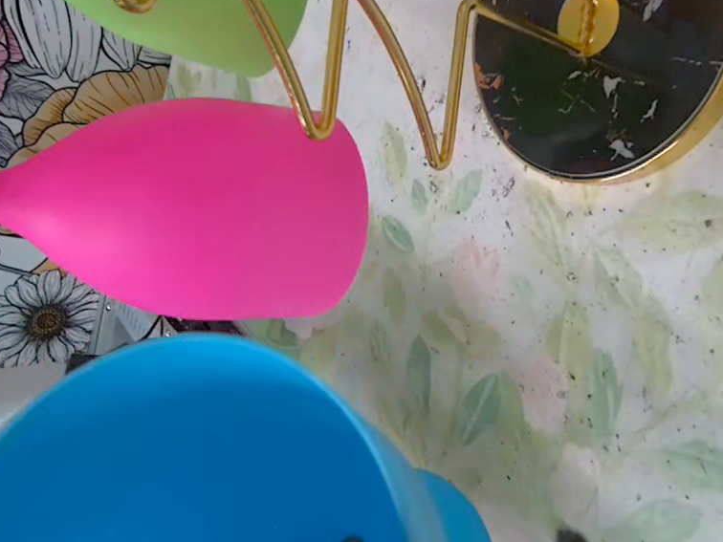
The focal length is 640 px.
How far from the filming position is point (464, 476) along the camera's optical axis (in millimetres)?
409

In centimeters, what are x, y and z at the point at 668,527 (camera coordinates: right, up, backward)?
(15.1, -11.7, -30.8)

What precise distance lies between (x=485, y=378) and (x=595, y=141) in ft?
0.506

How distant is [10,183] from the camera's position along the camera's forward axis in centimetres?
21.1

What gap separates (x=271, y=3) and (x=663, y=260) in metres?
0.216

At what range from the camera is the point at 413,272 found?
1.430 feet

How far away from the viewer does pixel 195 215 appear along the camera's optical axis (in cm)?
22.3

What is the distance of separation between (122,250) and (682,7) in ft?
0.820

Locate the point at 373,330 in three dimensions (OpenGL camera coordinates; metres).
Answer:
(0.012, -0.038, -0.470)

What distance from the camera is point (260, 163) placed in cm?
23.3

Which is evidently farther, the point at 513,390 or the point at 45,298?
the point at 45,298

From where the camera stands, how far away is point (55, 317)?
2.716ft

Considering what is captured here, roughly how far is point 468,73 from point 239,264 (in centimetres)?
22.3

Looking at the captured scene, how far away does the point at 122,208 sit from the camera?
0.709ft

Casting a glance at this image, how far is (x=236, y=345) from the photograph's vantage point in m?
0.115

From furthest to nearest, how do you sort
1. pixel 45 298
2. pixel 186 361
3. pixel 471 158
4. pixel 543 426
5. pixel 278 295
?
pixel 45 298 → pixel 471 158 → pixel 543 426 → pixel 278 295 → pixel 186 361

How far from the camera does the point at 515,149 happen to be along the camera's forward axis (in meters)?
0.339

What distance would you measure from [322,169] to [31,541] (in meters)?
0.151

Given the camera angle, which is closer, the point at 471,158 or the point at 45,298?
the point at 471,158

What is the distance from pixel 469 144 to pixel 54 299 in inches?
23.62

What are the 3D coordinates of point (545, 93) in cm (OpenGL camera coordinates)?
(9.9, 8.8, -32.5)

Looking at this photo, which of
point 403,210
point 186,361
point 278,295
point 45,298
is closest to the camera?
point 186,361

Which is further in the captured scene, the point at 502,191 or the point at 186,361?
the point at 502,191
